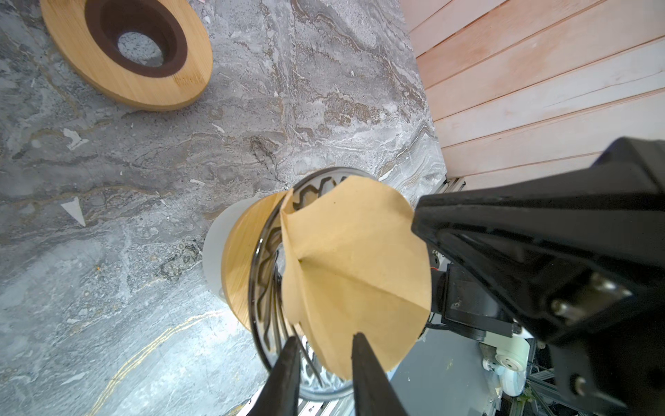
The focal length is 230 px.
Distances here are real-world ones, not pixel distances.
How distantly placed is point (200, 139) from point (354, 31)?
0.288 m

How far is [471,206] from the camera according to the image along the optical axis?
10.5 cm

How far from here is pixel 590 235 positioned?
80 mm

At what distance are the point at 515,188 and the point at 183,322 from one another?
25.6 centimetres

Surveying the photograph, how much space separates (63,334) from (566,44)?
0.694 metres

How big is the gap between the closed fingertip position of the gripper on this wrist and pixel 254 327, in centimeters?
3.0

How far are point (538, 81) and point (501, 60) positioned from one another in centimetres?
7.2

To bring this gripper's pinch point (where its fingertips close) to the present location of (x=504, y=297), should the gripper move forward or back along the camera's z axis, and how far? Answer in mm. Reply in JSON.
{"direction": "forward", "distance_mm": 17}

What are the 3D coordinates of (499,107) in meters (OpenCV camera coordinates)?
(0.349, -0.199, 0.466)

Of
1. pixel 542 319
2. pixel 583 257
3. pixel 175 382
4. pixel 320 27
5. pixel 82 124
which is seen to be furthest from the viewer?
pixel 320 27

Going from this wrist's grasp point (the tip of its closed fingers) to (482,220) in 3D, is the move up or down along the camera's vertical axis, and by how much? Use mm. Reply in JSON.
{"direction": "up", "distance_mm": 48}

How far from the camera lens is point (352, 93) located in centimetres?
34.8

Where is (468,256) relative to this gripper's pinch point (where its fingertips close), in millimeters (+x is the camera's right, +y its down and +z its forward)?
(71, -31, 21)

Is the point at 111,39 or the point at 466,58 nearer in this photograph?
the point at 111,39

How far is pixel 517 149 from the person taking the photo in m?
0.480

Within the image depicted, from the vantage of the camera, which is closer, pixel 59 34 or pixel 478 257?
pixel 478 257

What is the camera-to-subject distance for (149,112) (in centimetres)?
19.7

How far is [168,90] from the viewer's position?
0.184 meters

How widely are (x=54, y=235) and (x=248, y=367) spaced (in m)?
0.191

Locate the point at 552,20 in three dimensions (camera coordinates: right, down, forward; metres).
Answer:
(0.362, -0.288, 0.371)

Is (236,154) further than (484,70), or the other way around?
(484,70)

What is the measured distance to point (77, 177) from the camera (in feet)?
0.558

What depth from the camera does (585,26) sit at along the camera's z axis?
0.354 m

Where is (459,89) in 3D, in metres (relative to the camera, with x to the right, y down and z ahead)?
(0.285, -0.247, 0.496)

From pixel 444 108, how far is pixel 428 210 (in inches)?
20.59

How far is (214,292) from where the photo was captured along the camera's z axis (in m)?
0.221

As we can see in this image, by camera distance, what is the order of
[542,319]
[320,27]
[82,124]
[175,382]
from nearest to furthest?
[542,319]
[82,124]
[175,382]
[320,27]
